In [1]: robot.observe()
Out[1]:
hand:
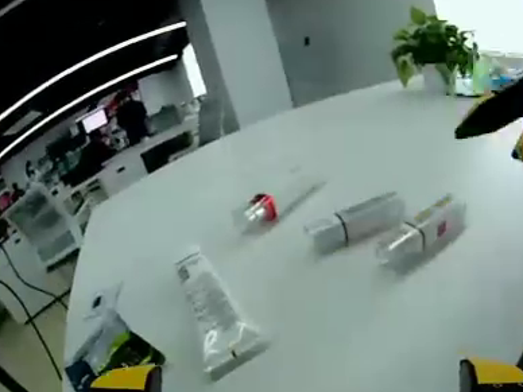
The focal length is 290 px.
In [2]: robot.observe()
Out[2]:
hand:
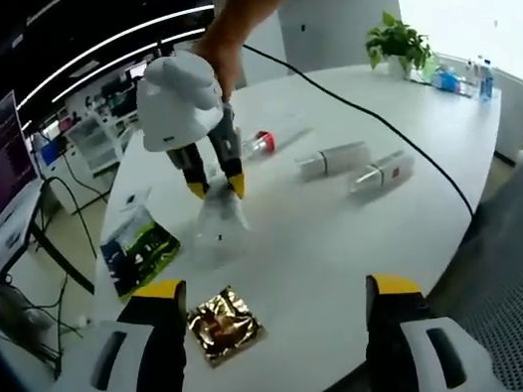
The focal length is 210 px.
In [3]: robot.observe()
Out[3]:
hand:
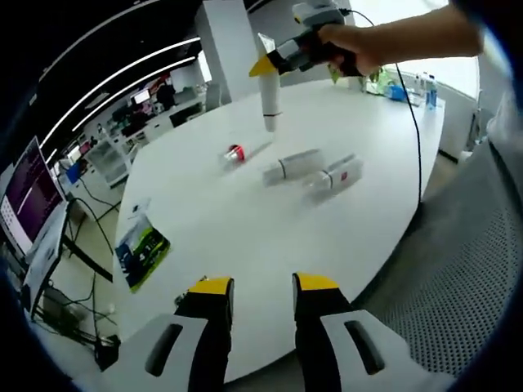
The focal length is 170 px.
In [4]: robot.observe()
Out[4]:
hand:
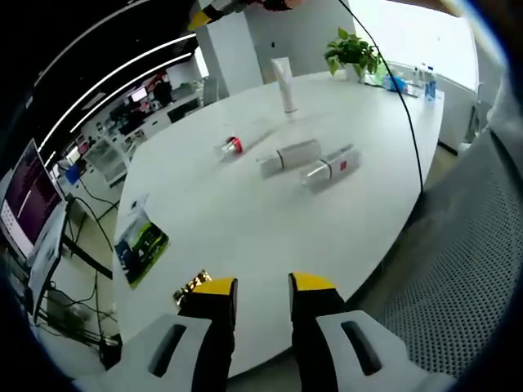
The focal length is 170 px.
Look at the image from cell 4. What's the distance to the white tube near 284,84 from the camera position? 0.36 m.
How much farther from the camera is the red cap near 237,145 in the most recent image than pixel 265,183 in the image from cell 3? 0.05 m.
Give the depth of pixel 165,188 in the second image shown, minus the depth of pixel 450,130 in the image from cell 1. -0.16 m.
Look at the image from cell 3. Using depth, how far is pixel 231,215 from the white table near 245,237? 0.05 m.
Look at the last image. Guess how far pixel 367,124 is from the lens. 0.37 m.
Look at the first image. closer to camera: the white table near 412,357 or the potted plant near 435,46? The white table.
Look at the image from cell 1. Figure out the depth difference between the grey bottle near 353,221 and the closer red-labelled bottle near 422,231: 0.06 m.
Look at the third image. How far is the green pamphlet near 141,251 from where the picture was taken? 0.24 m.
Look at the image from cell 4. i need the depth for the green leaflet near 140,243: 0.25 m.
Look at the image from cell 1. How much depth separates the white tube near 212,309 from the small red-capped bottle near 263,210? 0.14 m.
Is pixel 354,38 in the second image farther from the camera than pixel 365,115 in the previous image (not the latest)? Yep.
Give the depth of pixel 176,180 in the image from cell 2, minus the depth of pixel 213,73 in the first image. -2.51 m.
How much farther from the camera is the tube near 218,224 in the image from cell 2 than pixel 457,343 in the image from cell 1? 0.08 m.
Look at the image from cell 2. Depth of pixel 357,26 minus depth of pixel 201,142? 1.34 m.
